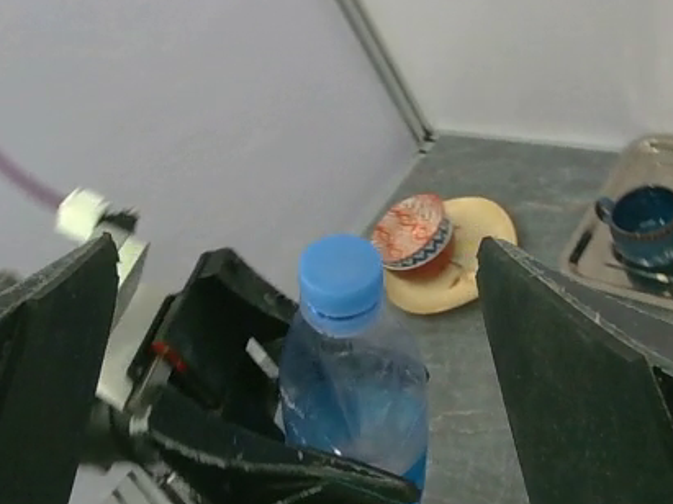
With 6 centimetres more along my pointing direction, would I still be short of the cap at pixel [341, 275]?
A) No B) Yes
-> A) No
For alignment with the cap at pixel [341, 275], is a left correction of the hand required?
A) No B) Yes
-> A) No
